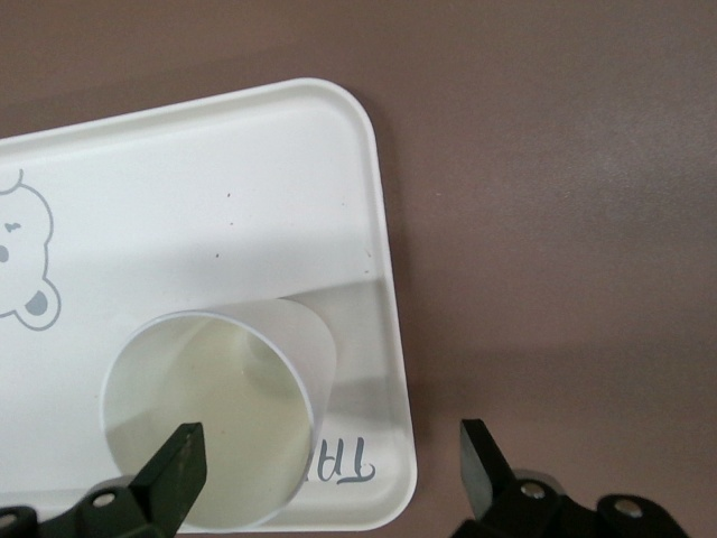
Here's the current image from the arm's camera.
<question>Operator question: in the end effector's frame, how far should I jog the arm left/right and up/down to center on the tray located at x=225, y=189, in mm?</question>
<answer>Shift 57 millimetres left and 94 millimetres up.</answer>
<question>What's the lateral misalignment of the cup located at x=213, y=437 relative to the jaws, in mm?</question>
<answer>Best guess: 52 millimetres left.</answer>
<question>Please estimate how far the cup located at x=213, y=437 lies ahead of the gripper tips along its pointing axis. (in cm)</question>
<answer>The cup located at x=213, y=437: 1.9 centimetres.</answer>
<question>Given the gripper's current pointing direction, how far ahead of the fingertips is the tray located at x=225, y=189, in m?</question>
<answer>Approximately 0.067 metres.</answer>
